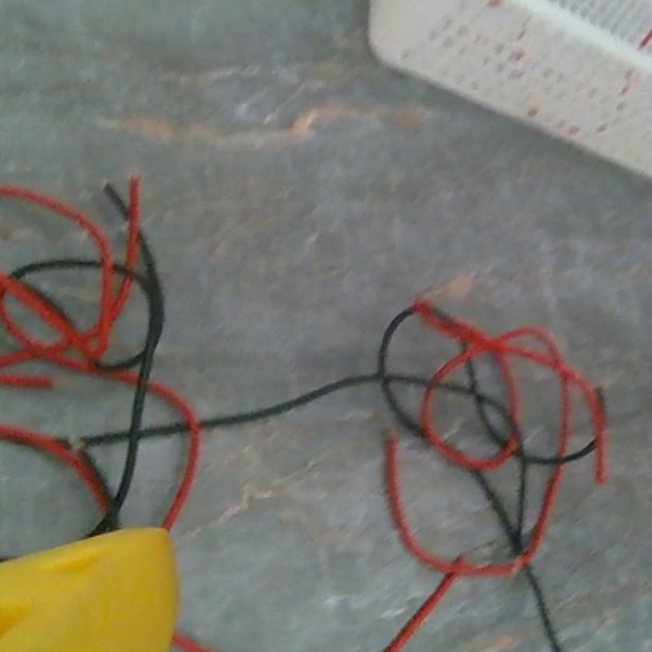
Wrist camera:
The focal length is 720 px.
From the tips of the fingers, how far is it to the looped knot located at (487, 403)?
Close to 26.1 centimetres.
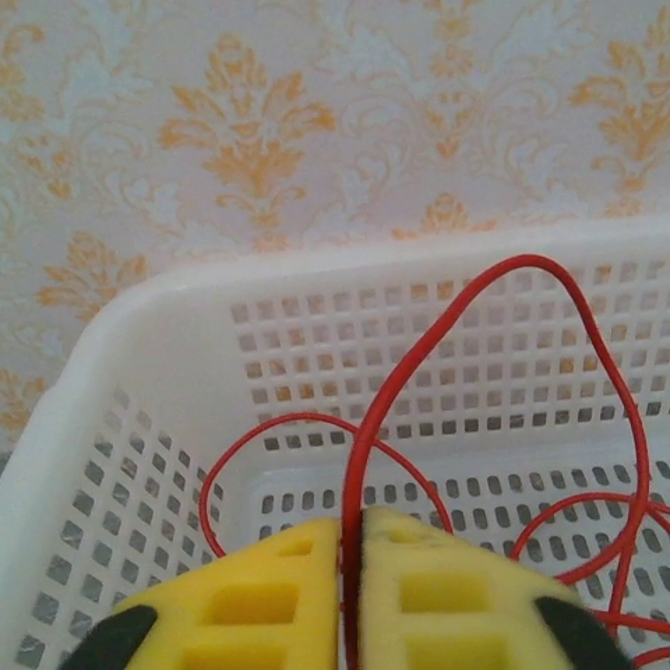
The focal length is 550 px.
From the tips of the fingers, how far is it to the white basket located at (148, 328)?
Close to 14.4 centimetres.
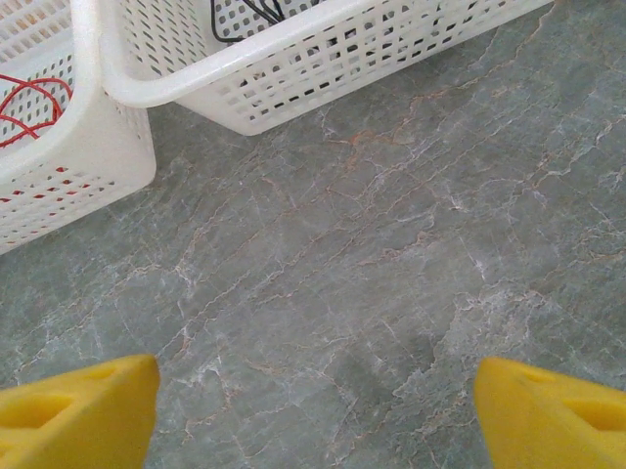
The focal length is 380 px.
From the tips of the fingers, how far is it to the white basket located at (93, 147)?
Close to 19.1 centimetres.
